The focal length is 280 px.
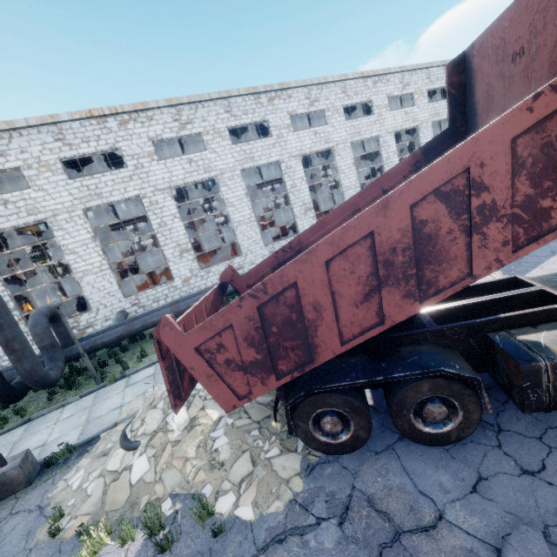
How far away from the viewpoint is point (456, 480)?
3824 mm

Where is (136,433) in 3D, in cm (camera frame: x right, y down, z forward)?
(-292, 319, 572)

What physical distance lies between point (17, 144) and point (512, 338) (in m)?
19.5

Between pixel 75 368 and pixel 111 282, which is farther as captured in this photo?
pixel 111 282

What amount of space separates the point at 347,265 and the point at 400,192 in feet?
3.37

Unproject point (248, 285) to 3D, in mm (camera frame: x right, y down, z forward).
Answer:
(-764, 188, 7090)

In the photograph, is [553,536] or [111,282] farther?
[111,282]

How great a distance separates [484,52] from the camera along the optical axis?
4.50 meters

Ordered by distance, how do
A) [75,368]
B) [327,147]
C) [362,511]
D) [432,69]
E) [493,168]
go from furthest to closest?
[432,69] → [327,147] → [75,368] → [362,511] → [493,168]

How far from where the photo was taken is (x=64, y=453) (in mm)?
6859

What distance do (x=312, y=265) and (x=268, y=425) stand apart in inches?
147

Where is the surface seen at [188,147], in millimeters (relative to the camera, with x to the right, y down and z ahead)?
(-7424, -10795, 22953)

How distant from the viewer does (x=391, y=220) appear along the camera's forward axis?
326 cm

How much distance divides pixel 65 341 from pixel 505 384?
14.8 metres

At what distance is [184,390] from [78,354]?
9.04 meters

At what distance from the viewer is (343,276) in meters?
3.58

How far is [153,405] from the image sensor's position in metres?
6.06

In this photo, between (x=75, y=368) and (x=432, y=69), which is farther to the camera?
(x=432, y=69)

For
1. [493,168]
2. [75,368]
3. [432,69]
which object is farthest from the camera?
[432,69]

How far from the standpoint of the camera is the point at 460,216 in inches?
124

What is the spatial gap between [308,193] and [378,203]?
1740 cm

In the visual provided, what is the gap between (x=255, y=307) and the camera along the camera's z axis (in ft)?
12.7

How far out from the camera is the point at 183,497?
4762 millimetres
